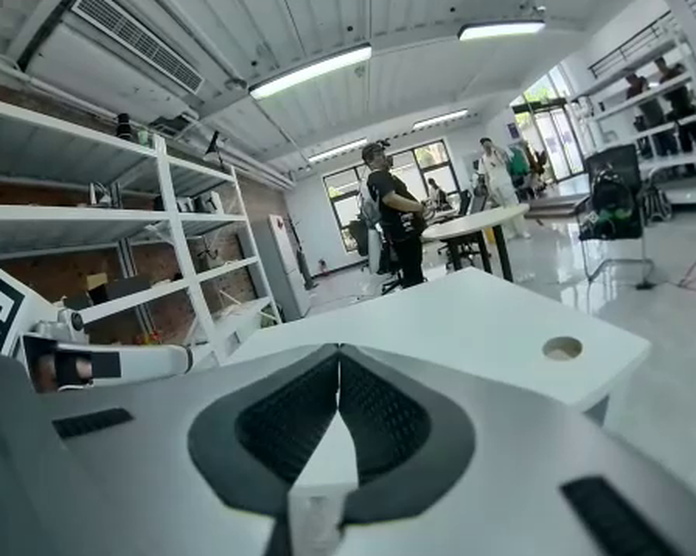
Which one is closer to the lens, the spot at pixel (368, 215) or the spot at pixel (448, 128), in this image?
The spot at pixel (368, 215) is the nearer one.
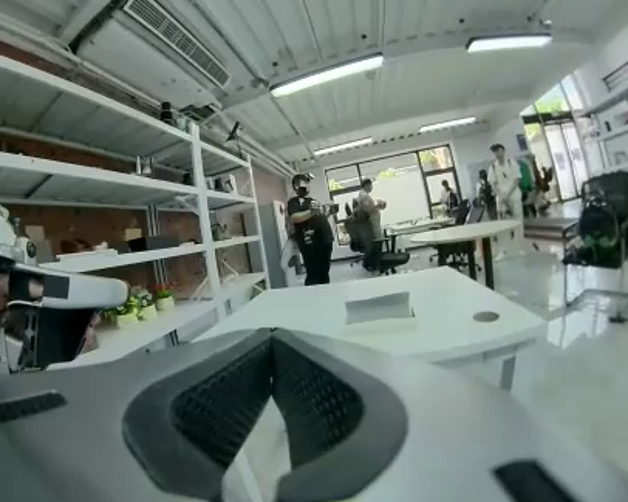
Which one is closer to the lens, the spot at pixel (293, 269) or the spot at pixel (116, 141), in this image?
The spot at pixel (116, 141) is the nearer one.
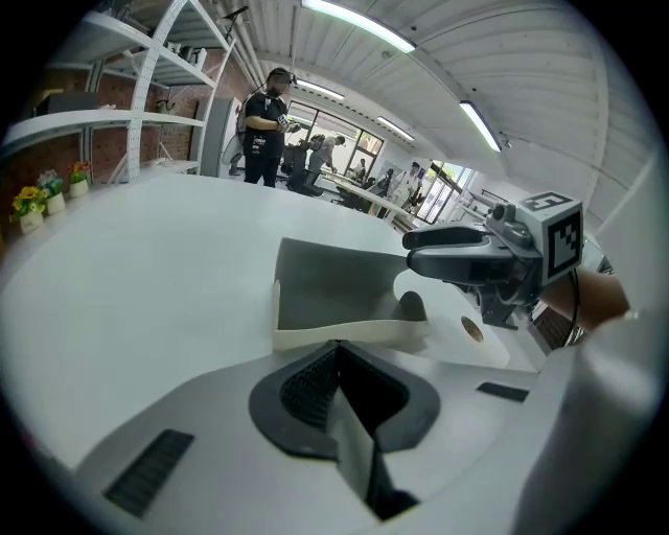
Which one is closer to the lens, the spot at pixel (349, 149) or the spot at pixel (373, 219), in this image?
The spot at pixel (373, 219) is the nearer one.
